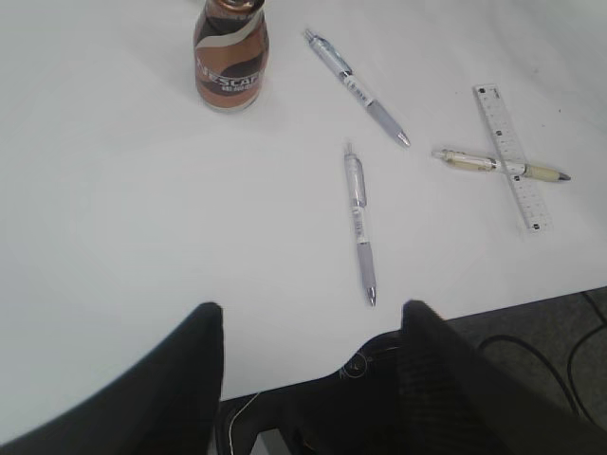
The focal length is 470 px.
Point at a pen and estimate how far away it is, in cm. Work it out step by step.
Location: (321, 46)
Opposite edges: (307, 29), (407, 146)
Span in pixels = √((407 − 307)² + (146 − 29)²) = 154 px
True span ≈ 14.9 cm
Distance from the camera = focal length × true span / span in pixels = 470 × 14.9 / 154 = 45.5 cm
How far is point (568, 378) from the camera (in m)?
1.43
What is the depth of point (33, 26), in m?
0.40
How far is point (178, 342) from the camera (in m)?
0.10
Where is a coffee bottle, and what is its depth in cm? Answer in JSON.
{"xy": [230, 35], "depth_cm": 31.6}
